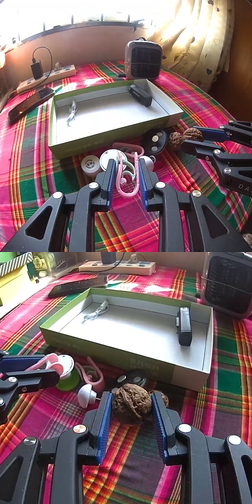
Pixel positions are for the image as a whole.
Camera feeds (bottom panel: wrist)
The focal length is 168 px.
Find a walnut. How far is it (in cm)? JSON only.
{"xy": [131, 403], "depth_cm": 10.5}
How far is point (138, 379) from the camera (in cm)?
17.5
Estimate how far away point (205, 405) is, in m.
0.169
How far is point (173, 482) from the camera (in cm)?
11.5
